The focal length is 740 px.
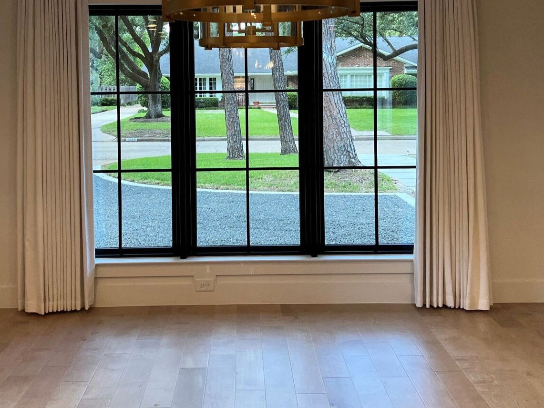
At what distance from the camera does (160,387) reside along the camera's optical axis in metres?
3.93

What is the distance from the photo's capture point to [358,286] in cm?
569

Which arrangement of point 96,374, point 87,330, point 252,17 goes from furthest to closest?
point 87,330, point 96,374, point 252,17

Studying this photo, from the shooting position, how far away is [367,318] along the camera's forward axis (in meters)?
5.28

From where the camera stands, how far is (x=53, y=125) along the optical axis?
5.29m

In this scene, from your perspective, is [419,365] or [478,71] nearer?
[419,365]

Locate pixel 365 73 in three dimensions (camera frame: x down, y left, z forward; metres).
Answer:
(-1.01, -0.72, 5.70)

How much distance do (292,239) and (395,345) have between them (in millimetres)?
1445

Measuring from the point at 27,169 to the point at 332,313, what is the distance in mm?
2453

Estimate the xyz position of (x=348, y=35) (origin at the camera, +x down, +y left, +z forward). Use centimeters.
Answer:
(-129, -59, 567)

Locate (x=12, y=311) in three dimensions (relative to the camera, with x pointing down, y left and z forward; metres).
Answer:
(0.81, 1.95, 5.46)

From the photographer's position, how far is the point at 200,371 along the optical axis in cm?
418

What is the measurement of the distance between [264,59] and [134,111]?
108 cm

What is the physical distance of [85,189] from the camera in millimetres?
5409

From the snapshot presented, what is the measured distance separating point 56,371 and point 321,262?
2.24m

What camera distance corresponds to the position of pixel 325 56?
5.67 metres

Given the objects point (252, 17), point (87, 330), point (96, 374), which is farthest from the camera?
point (87, 330)

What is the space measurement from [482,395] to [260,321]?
1833 millimetres

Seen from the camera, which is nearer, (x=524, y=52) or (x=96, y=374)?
(x=96, y=374)

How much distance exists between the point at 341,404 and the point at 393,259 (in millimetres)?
2166

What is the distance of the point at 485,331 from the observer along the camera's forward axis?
4.94 m

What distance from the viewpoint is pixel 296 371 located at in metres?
4.18
